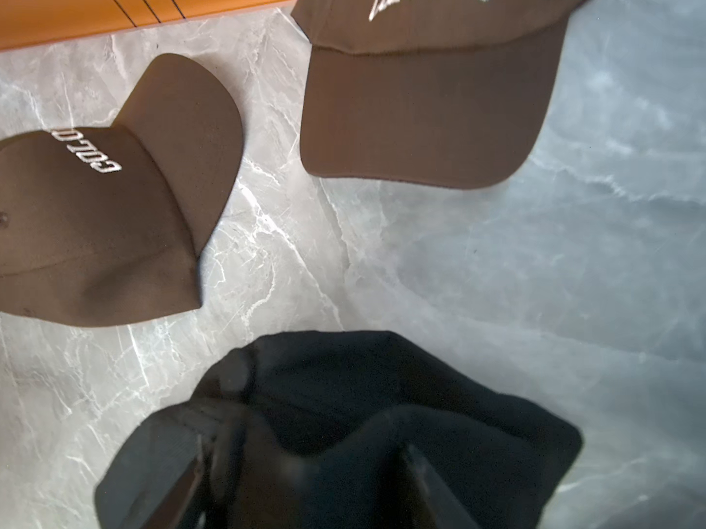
end effector centering move for the brown cap near (433, 67) - 7.1 centimetres to the right, 10.3 centimetres up
